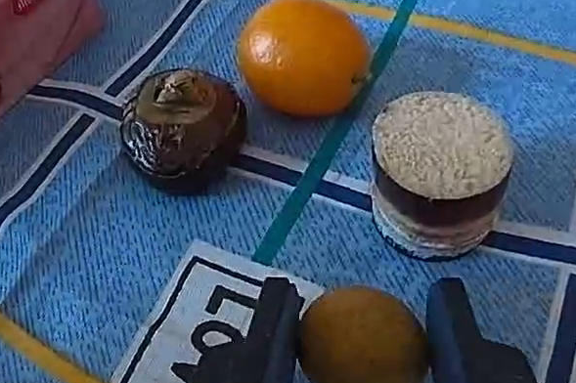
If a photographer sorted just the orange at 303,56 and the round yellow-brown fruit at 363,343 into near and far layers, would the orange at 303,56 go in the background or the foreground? the background
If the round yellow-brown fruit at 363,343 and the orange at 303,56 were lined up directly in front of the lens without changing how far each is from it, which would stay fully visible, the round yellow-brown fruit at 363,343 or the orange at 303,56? the round yellow-brown fruit
